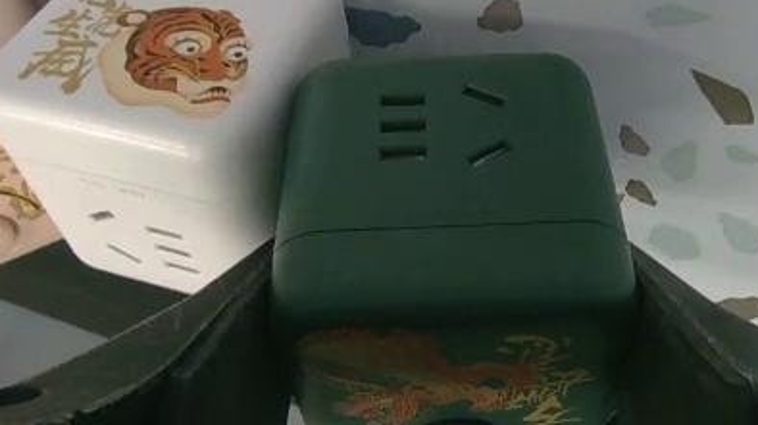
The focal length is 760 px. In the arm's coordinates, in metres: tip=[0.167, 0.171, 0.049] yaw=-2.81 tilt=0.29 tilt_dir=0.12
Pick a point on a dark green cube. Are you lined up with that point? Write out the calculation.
Dark green cube: pixel (447, 204)
Where the gripper would land: (454, 250)
Offset right in the image: about 0.002 m
Offset up in the image: about 0.029 m
Image right, in the arm's axes = (cos(yaw), sin(yaw)) = (cos(-2.81), sin(-2.81)) = (-0.946, -0.326)
Image up, in the arm's axes = (-sin(yaw), cos(yaw)) = (0.326, -0.946)
Move = offset right * image right + offset up * image up = 0.002 * (-0.946, -0.326) + 0.029 * (0.326, -0.946) = (0.008, -0.028) m
New position = tip + move = (0.167, 0.171) + (0.008, -0.028) = (0.175, 0.143) m
Length of the move = sqrt(0.008^2 + (-0.028)^2) = 0.029 m
Lined up (within 0.02 m)? 0.029 >= 0.02, so no
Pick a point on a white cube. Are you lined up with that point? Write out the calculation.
White cube: pixel (170, 100)
Where the gripper would land: (454, 250)
Offset right in the image: about -0.052 m
Offset up in the image: about 0.030 m
Image right, in the arm's axes = (cos(yaw), sin(yaw)) = (cos(-2.81), sin(-2.81)) = (-0.946, -0.326)
Image up, in the arm's axes = (-sin(yaw), cos(yaw)) = (0.326, -0.946)
Move = offset right * image right + offset up * image up = -0.052 * (-0.946, -0.326) + 0.030 * (0.326, -0.946) = (0.059, -0.011) m
New position = tip + move = (0.167, 0.171) + (0.059, -0.011) = (0.226, 0.160) m
Length of the move = sqrt(0.059^2 + (-0.011)^2) = 0.060 m
Lined up (within 0.02 m)? 0.060 >= 0.02, so no
